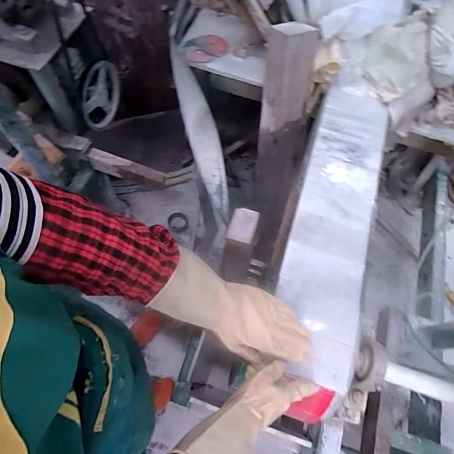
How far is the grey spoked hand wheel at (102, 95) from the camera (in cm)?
98.9
